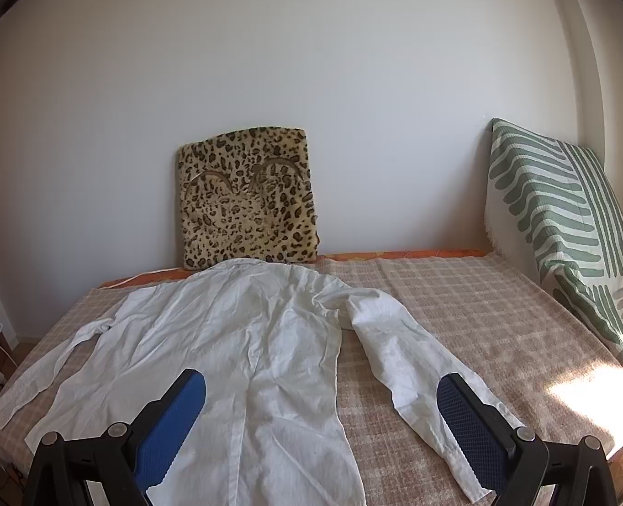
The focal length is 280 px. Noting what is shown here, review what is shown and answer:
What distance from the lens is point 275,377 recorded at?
0.278m

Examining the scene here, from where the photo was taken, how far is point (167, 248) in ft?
2.336

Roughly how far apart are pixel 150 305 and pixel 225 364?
0.226 metres

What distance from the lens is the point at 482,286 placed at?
1.484 ft

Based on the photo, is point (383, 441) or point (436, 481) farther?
point (383, 441)

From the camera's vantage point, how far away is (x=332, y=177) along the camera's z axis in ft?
2.222

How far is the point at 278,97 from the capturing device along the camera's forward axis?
60.7 cm

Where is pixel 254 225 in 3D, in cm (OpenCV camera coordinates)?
(-13.1, -6.5, 64.0)

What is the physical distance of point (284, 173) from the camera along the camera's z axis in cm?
61.4

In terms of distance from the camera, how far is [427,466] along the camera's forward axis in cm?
16.4

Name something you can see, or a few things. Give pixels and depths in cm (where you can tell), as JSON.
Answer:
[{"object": "green striped pillow", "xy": [558, 206]}, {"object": "checked bed", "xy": [476, 311], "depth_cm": 38.0}]

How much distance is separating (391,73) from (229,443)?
782 millimetres

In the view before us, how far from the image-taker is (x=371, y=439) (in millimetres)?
205

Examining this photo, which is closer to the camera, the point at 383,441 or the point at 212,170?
the point at 383,441

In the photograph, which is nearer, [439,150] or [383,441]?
[383,441]

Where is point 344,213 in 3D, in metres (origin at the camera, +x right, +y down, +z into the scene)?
(0.083, -0.102, 0.705)

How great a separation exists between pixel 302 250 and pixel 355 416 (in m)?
0.433

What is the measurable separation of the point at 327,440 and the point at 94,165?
85.5 cm
